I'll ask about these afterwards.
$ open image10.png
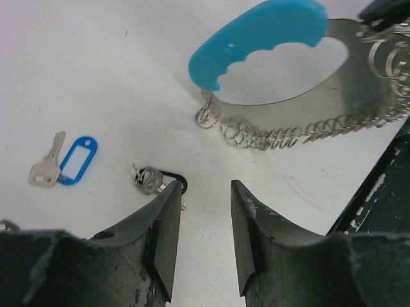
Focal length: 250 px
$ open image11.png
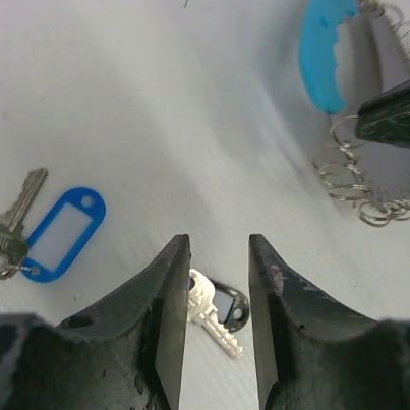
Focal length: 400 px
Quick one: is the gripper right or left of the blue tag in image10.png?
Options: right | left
right

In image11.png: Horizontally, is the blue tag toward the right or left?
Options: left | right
left

